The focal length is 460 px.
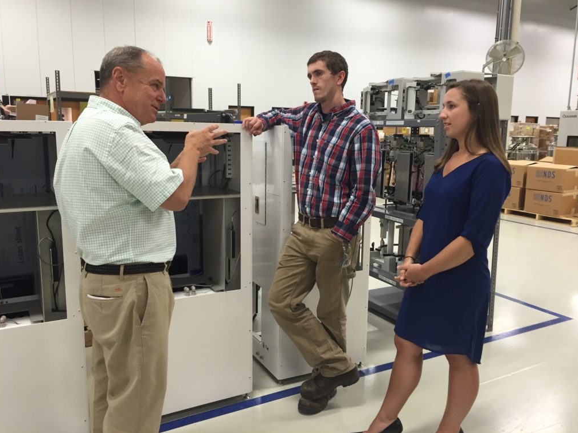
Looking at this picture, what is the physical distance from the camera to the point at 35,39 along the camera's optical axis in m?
7.64

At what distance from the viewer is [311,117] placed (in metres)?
2.53

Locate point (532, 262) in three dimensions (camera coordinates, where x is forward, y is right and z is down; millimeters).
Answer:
(5536, 2927, 555)

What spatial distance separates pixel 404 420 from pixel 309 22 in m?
9.41

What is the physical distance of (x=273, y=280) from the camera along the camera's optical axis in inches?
101

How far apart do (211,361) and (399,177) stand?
2135 mm

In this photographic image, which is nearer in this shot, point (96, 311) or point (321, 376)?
point (96, 311)

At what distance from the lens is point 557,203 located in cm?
765

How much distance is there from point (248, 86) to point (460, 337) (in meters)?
8.53

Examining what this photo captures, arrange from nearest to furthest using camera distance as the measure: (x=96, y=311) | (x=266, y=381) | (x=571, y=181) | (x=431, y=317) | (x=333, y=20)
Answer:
(x=96, y=311) → (x=431, y=317) → (x=266, y=381) → (x=571, y=181) → (x=333, y=20)

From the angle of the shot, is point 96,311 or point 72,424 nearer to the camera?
point 96,311

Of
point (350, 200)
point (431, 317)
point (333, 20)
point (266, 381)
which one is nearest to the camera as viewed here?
point (431, 317)

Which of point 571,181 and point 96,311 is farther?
point 571,181

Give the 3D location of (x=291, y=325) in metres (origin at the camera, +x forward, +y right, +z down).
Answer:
(2.50, 0.01, 0.59)

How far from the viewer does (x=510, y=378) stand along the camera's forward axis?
292 cm

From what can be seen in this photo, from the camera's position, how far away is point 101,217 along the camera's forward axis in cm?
148

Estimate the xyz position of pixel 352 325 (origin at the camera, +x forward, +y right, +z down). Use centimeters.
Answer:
(295, 41, 70)

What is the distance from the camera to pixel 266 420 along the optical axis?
7.97ft

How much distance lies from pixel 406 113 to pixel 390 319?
5.60 ft

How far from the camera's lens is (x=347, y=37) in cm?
1066

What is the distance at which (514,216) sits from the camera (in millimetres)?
8323

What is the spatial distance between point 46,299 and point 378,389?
6.21 feet

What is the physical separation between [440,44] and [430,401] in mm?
11438
